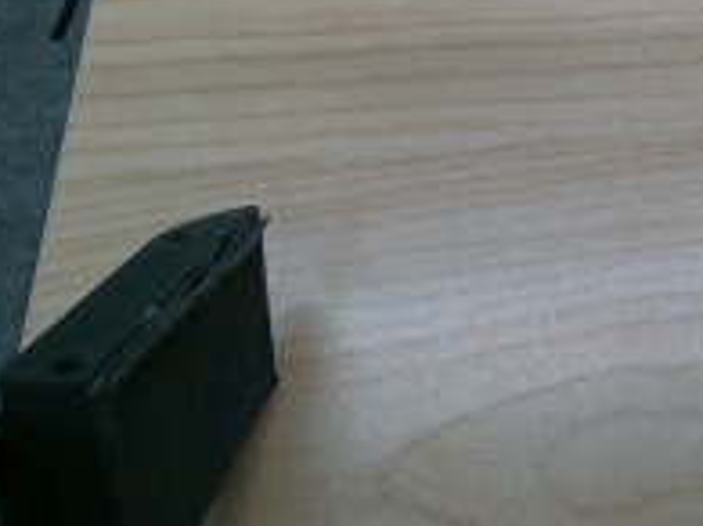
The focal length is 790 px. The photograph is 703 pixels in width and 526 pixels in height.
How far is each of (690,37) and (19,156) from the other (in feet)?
3.06

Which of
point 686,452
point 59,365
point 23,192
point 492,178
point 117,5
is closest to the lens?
point 59,365

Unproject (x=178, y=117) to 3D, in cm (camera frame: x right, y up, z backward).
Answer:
(-2.6, 2.3, -12.7)

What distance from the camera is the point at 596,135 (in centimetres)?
11.2

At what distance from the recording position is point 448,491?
9.6cm

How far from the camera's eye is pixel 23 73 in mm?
999

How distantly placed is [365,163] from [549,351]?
0.04 meters

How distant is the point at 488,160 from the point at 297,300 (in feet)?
0.11

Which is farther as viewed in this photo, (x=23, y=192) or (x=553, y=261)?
(x=23, y=192)

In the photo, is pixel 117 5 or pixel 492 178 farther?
pixel 117 5

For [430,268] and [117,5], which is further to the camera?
[117,5]

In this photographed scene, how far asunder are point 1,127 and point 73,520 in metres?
0.99

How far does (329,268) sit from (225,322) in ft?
0.10

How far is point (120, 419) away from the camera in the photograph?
68 mm

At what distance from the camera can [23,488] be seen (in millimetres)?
71

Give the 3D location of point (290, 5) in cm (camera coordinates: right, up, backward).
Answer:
(-1.0, 4.3, -13.3)

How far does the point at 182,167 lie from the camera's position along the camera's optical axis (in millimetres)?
123

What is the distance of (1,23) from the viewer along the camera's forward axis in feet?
3.41

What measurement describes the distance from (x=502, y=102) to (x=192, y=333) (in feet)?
0.21

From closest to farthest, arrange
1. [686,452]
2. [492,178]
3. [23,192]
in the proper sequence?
1. [686,452]
2. [492,178]
3. [23,192]

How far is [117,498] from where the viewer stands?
2.72 inches

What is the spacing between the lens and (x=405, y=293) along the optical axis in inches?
4.24

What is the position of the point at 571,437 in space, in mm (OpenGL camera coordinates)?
(27, -22, -95)
